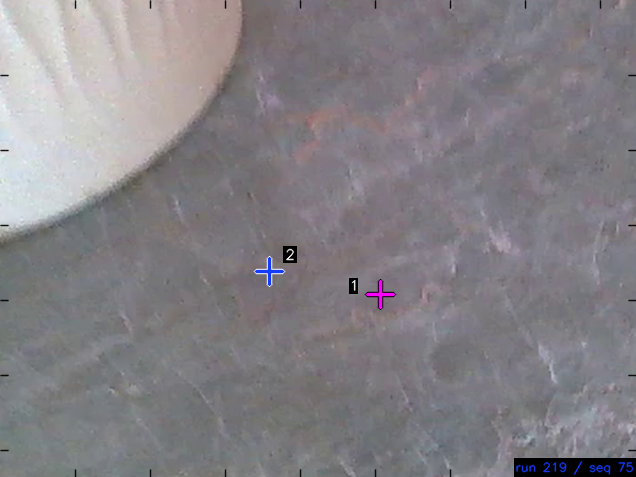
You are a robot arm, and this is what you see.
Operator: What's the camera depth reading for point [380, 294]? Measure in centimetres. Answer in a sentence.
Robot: The camera is 21.1cm from point [380, 294].
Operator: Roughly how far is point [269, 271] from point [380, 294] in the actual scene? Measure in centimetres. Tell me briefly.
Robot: 3.5cm
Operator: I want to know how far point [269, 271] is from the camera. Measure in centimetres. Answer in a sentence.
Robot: The camera is 21.8cm from point [269, 271].
